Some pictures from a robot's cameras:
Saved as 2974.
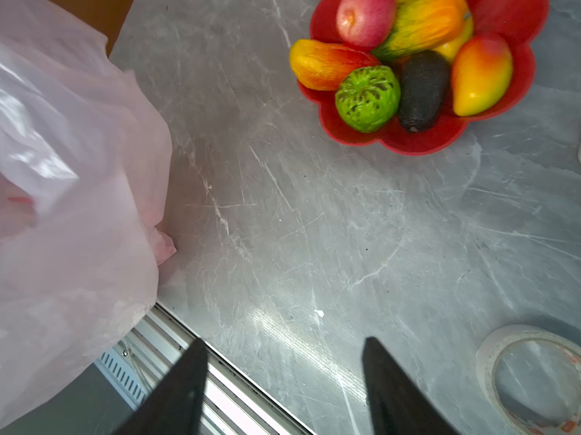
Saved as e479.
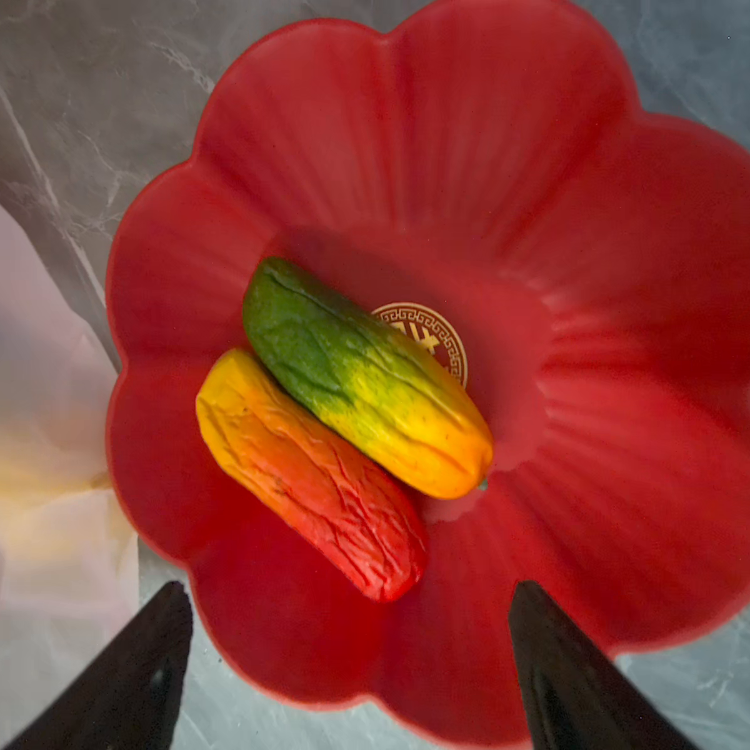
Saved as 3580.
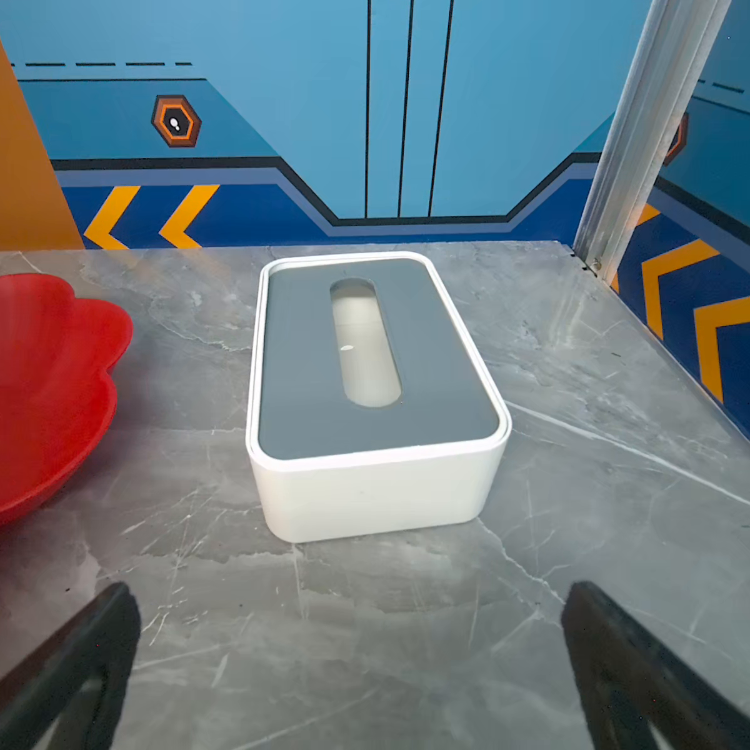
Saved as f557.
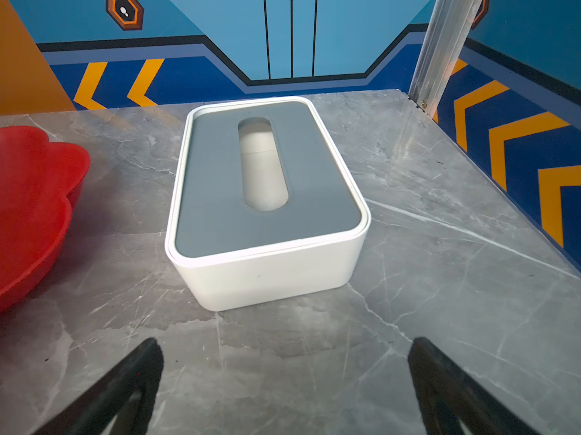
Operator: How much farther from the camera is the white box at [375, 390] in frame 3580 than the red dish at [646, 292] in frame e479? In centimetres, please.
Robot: 7.3 centimetres
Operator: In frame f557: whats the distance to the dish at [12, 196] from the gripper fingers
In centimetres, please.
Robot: 31.1 centimetres
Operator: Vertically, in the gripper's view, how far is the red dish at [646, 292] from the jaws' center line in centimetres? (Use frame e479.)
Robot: 4.2 centimetres up
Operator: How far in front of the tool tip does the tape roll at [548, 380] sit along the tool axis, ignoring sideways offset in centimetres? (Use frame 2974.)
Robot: 7.6 centimetres
